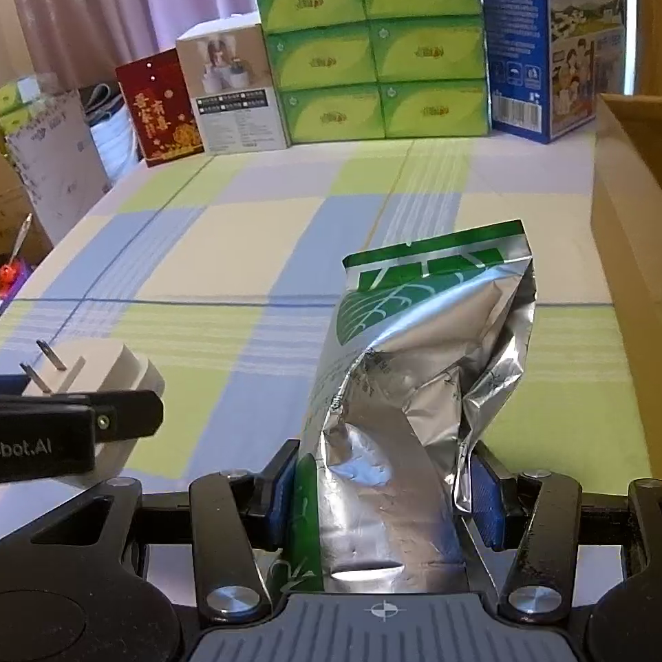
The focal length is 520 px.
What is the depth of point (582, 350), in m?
0.338
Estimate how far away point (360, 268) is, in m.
0.162
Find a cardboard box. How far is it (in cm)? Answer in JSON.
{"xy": [221, 54], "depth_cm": 57.7}
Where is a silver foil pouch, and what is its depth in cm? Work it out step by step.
Location: (428, 334)
Opposite edges: (314, 383), (486, 426)
Size in pixels = √((486 - 314)² + (426 - 383)²) = 177 px
Physical size ≈ 4.5 cm
Distance from the camera = focal length × physical size / size in pixels = 520 × 4.5 / 177 = 13.2 cm
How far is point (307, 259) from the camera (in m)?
0.462
